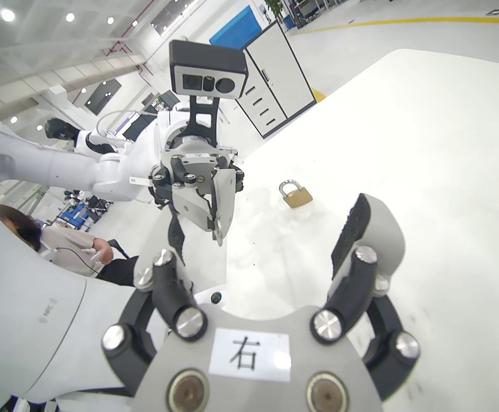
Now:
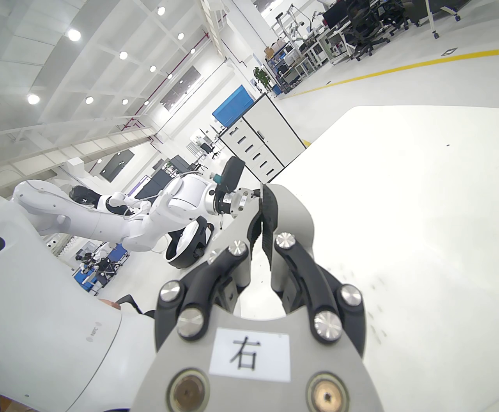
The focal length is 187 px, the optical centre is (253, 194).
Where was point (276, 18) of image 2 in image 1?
out of view
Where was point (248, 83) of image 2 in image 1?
[256, 9]
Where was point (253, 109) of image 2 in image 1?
[260, 39]
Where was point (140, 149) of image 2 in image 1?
[128, 80]
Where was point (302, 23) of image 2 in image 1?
out of view
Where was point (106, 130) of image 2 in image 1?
[88, 55]
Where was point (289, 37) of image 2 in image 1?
out of view
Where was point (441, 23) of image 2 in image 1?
out of view
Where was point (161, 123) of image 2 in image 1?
[151, 49]
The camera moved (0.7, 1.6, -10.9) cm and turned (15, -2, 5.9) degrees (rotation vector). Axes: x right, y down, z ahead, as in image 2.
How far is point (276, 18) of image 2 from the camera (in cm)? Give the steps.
Match in image 1: out of view, so can't triangulate
Estimated depth ≈ 523.7 cm
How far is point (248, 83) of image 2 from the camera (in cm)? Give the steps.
Match in image 1: (256, 9)
Lens distortion: too large to triangulate
Estimated depth ≈ 621.2 cm
